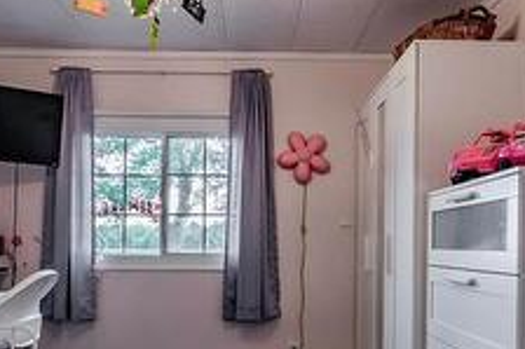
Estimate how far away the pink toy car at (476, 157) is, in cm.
194.4
